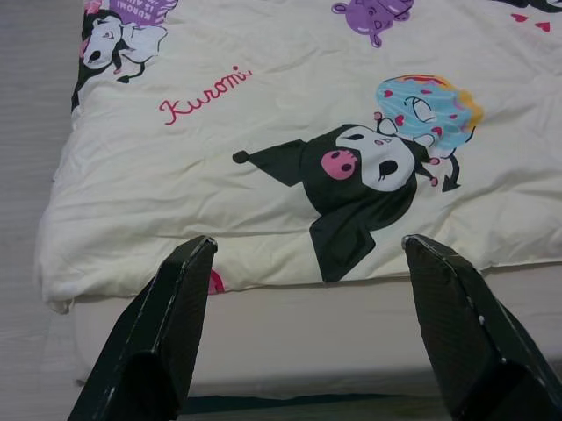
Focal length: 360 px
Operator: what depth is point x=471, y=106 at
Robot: The camera is 446 mm from point x=471, y=106.
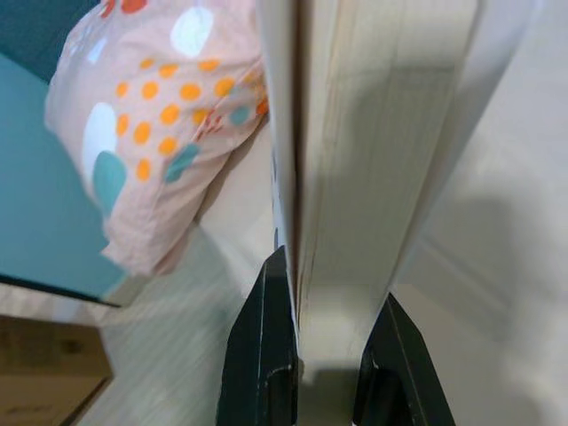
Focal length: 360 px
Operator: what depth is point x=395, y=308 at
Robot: The camera is 76 mm from point x=395, y=308.
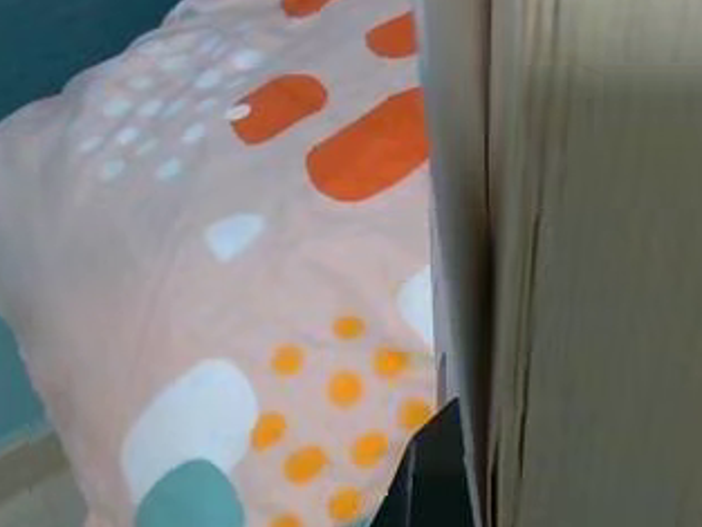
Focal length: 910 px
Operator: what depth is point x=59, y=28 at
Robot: The camera is 614 mm from point x=59, y=28.
